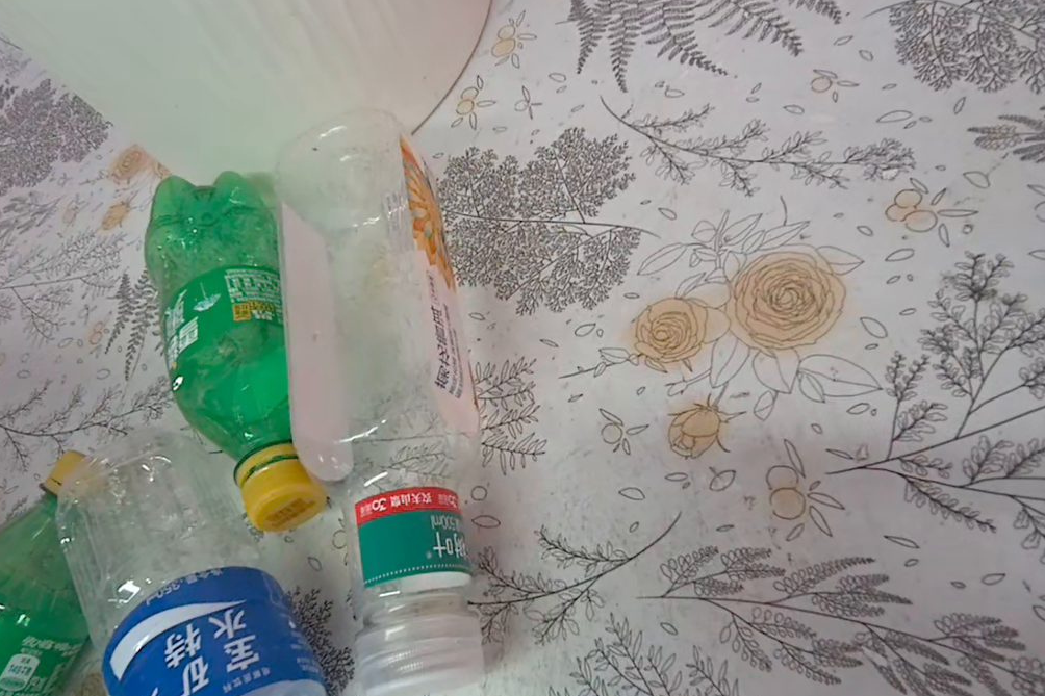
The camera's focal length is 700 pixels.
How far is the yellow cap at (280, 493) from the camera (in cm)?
26.1
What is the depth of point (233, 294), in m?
0.280
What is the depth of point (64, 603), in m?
0.287
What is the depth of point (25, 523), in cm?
29.4
